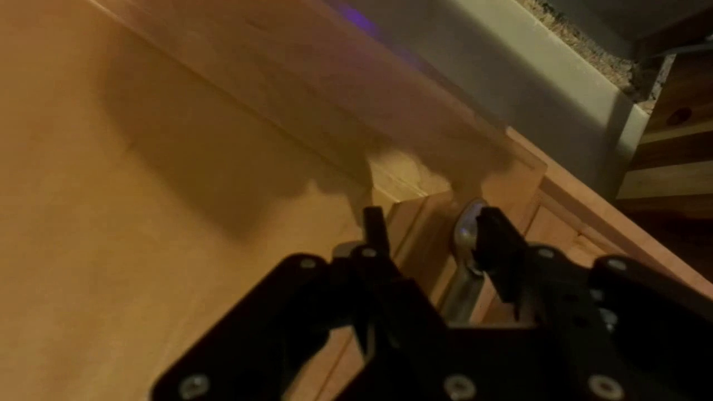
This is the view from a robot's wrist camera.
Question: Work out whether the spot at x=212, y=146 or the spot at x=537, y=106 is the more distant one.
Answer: the spot at x=537, y=106

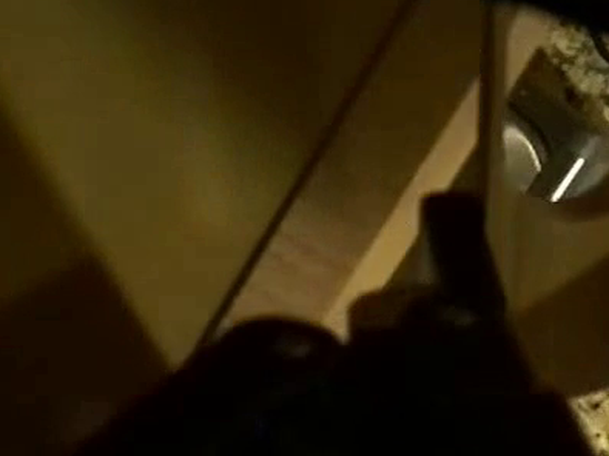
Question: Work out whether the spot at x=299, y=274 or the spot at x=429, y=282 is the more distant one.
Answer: the spot at x=299, y=274

